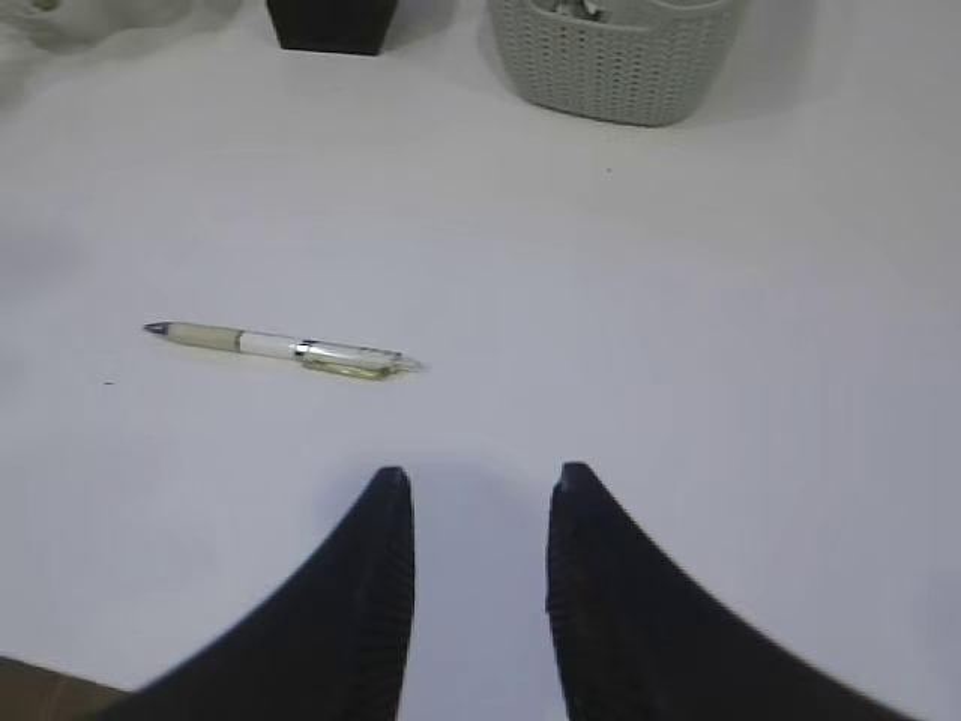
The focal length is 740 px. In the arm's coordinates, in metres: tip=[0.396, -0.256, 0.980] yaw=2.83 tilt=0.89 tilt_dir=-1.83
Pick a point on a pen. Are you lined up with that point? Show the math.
Pen: at (281, 347)
Going straight down, the gripper lands at: (501, 616)
Offset right in the picture ~ -0.109 m
Offset up in the picture ~ 0.133 m
Picture right, in the arm's axes = (cos(yaw), sin(yaw)) = (cos(2.83), sin(2.83)) = (-0.952, 0.307)
Picture up, in the arm's axes = (-sin(yaw), cos(yaw)) = (-0.307, -0.952)
Move = offset right * picture right + offset up * picture up = -0.109 * (-0.952, 0.307) + 0.133 * (-0.307, -0.952) = (0.063, -0.160) m
Goal = tip + move = (0.396, -0.256) + (0.063, -0.160) = (0.459, -0.416) m
Length of the move = sqrt(0.063**2 + (-0.160)**2) = 0.172 m
Lined up (within 0.02 m)? 0.172 >= 0.02, so no
